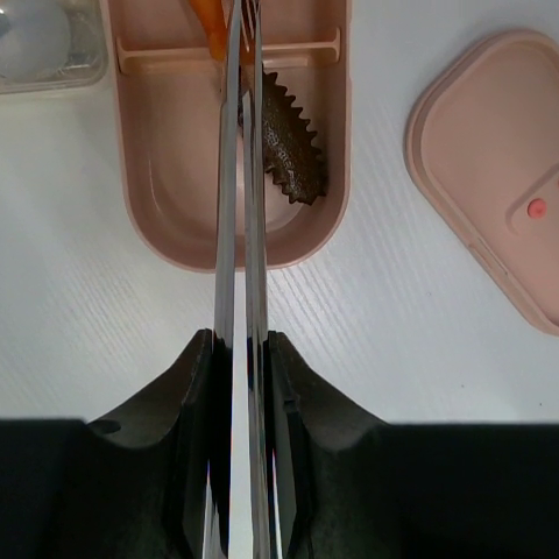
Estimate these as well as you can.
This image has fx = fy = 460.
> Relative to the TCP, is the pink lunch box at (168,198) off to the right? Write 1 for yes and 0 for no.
0
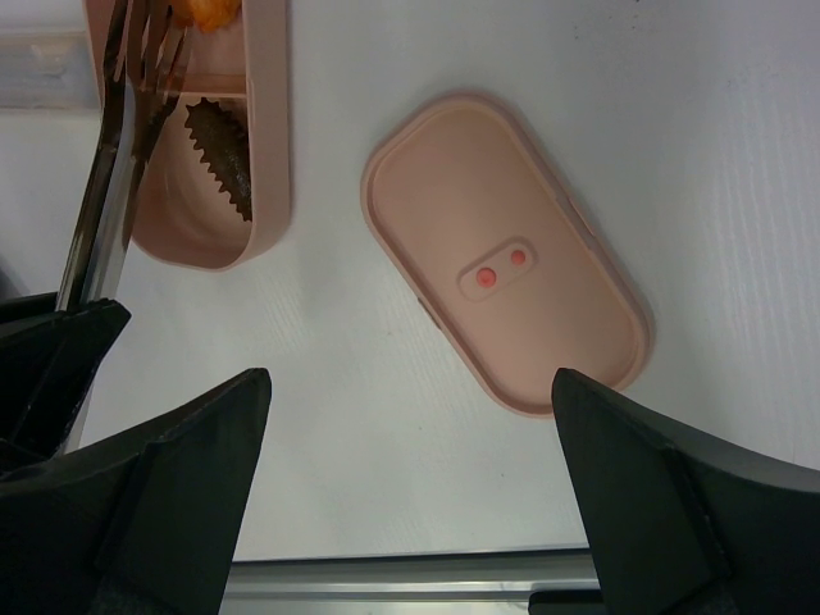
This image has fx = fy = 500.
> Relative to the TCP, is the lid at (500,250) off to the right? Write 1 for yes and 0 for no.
1
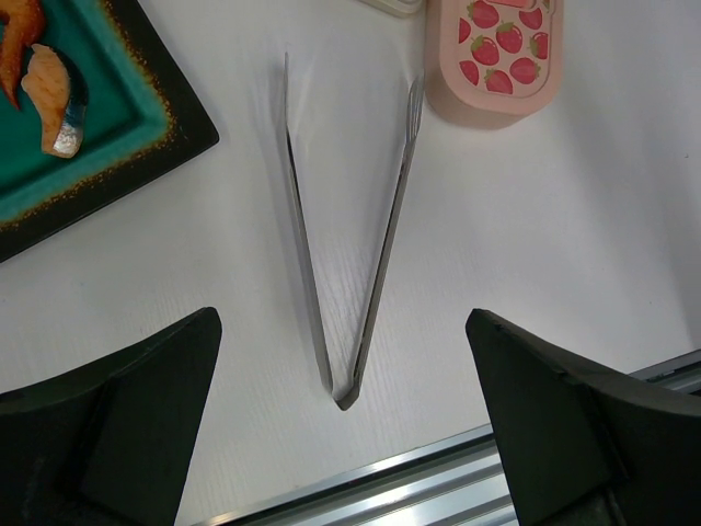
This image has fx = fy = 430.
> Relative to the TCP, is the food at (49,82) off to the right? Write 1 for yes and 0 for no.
0
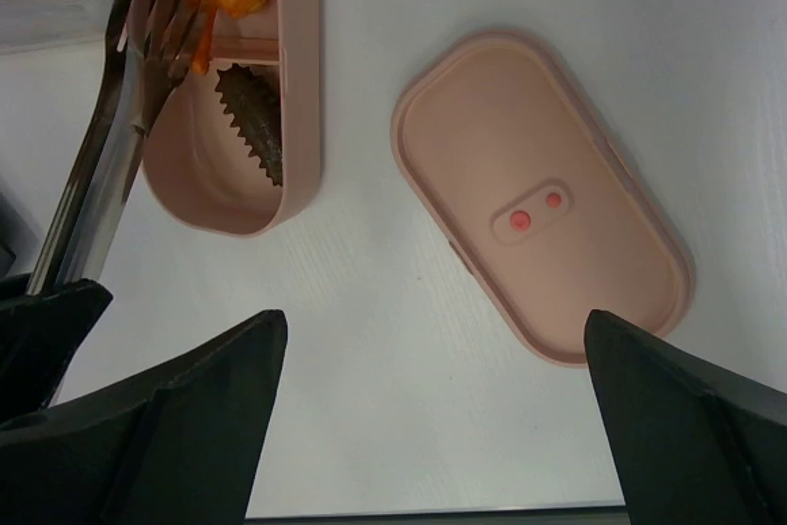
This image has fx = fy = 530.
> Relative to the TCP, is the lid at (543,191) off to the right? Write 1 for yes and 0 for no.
1
